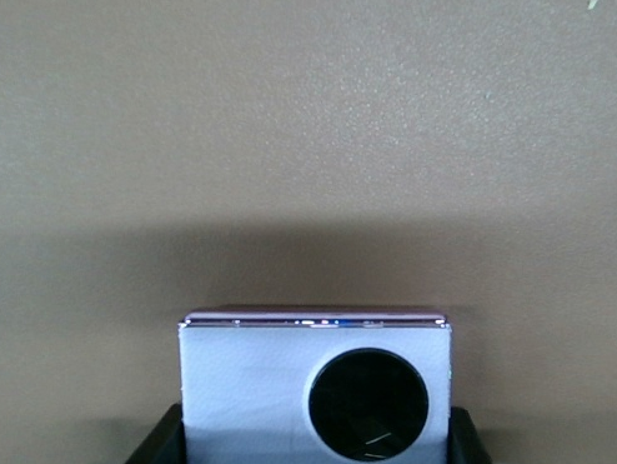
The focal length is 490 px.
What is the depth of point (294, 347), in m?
0.13
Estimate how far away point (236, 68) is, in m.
0.13
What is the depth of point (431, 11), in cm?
13.1
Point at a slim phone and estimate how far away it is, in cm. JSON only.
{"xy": [316, 407], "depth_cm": 12.7}
